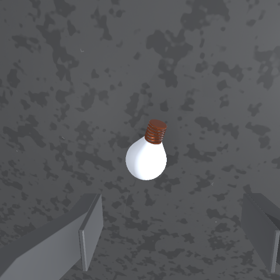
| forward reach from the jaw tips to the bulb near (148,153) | 1.5 centimetres |
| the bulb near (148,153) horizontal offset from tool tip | left by 1.4 centimetres |
